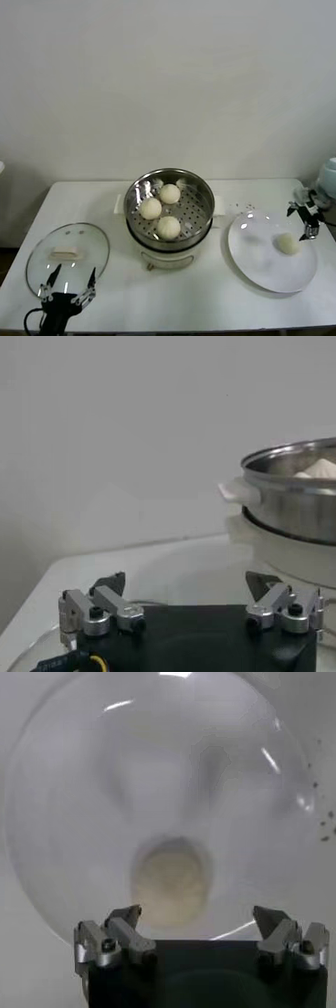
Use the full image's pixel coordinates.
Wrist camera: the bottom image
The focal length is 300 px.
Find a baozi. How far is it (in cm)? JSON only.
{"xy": [172, 877], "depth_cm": 32.8}
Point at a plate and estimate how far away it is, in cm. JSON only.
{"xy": [71, 810], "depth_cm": 30.6}
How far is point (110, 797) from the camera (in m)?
0.311
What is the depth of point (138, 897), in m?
0.324
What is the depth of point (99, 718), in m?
0.296
